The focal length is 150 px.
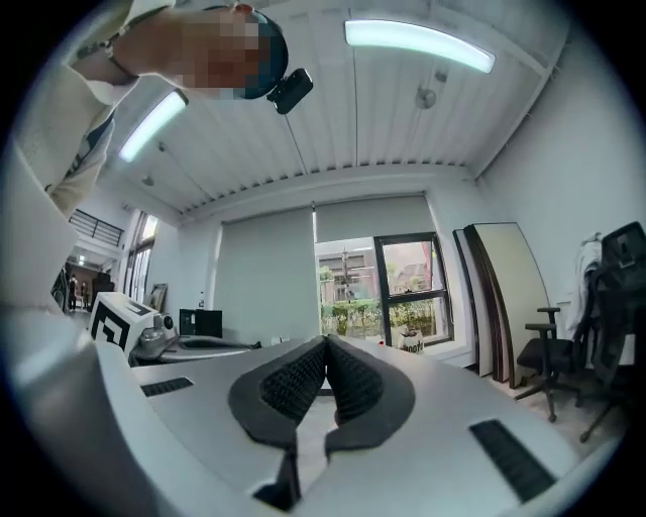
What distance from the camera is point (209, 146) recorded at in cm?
149.4

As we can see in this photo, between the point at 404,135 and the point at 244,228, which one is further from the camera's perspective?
the point at 244,228

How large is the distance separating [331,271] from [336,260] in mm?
182

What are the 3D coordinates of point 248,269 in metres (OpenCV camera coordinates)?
(-1.226, 0.200, 2.321)

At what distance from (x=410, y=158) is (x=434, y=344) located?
2.799 m

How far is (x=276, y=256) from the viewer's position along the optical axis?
2.308 m

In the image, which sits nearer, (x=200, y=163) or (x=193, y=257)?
(x=200, y=163)

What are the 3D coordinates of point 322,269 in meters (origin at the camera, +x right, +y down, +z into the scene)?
(-0.025, 0.183, 2.242)

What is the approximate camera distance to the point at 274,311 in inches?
82.60

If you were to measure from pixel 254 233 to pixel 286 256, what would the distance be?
75.6 centimetres

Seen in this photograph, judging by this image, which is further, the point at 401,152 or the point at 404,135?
the point at 401,152

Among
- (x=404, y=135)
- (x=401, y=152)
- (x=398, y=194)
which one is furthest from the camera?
(x=398, y=194)

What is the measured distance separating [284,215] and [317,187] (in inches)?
29.15

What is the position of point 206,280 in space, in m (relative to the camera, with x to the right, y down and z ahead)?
(-2.008, 0.400, 2.201)

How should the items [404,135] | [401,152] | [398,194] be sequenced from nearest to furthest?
[404,135] → [401,152] → [398,194]

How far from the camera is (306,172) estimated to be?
2.193m

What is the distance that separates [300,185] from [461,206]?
2.572 metres

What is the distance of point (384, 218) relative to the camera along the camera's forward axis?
2.222 metres

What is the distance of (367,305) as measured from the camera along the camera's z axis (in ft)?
6.693

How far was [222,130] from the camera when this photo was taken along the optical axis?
1.342 m

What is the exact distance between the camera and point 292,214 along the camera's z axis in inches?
97.00

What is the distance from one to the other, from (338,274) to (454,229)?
6.022 feet

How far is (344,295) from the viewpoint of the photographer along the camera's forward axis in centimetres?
211.5
